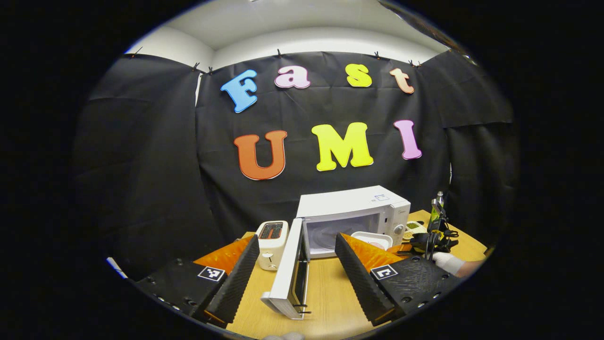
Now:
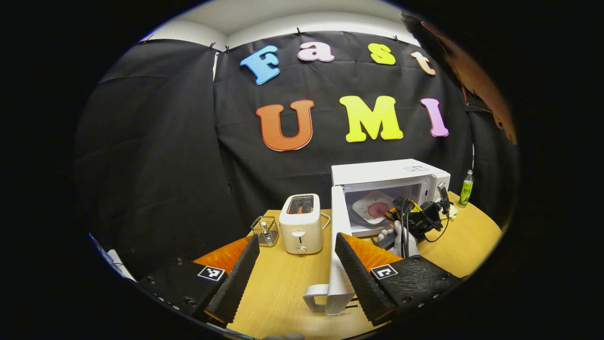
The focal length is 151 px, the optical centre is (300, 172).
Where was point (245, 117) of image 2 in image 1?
[224, 145]
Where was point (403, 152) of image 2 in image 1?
[372, 178]
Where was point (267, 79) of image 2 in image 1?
[245, 107]
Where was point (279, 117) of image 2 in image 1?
[255, 147]
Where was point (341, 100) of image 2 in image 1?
[313, 129]
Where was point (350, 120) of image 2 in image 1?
[321, 149]
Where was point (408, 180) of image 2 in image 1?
[367, 211]
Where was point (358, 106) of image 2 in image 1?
[330, 135]
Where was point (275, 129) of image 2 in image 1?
[251, 159]
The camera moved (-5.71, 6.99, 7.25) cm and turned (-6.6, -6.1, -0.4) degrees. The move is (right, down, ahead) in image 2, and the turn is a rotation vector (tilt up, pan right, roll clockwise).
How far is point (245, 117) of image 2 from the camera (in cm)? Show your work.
Match in image 1: (224, 145)
Lens distortion: too large to triangulate
Depth by eye ≈ 74.0 cm
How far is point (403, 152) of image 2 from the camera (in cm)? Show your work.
Match in image 1: (372, 178)
Lens distortion: too large to triangulate
Depth by eye ≈ 70.3 cm
